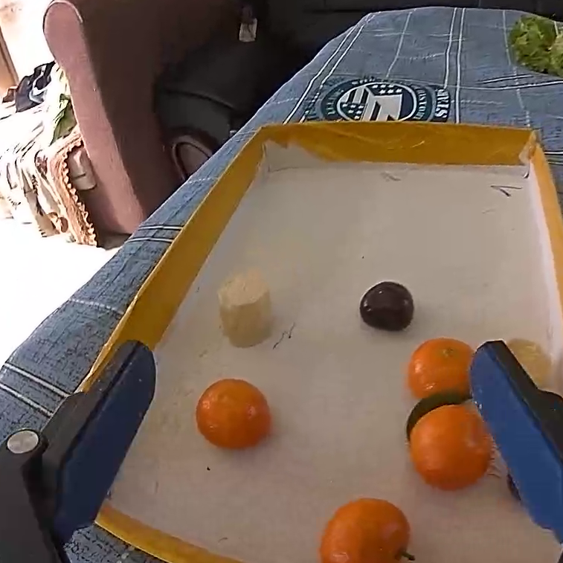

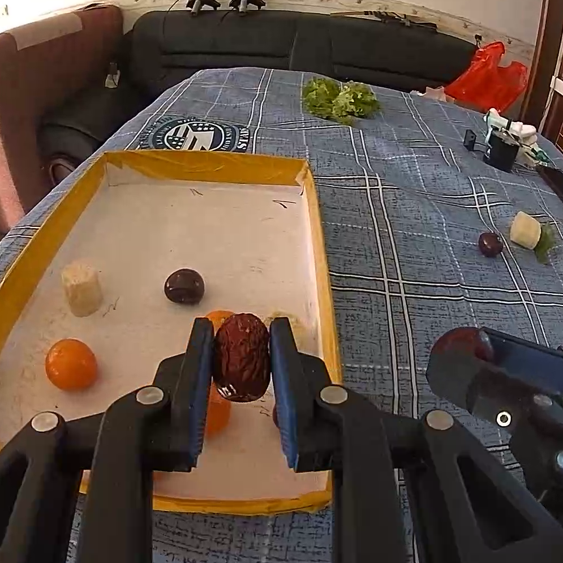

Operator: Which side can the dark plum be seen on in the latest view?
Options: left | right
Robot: left
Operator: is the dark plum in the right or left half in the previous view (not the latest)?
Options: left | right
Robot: right
